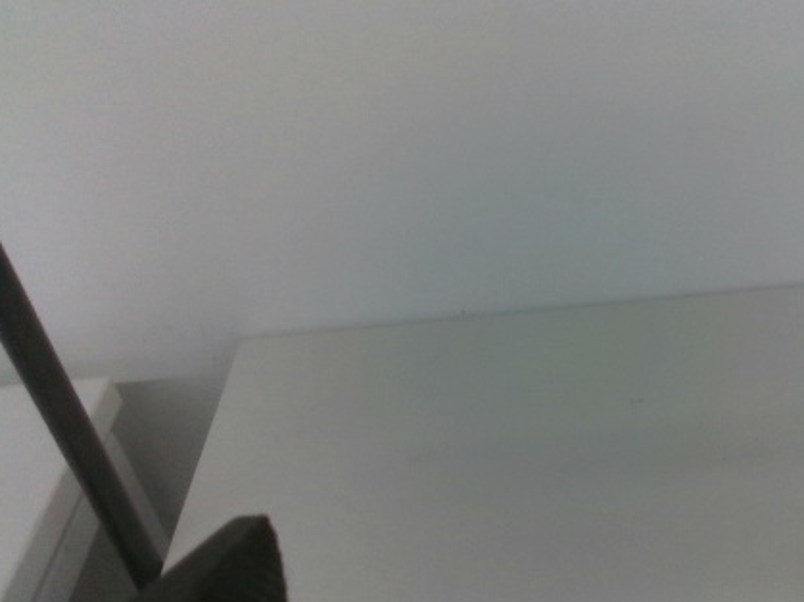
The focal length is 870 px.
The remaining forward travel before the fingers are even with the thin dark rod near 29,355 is 29 cm.
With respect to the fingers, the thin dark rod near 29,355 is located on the left.
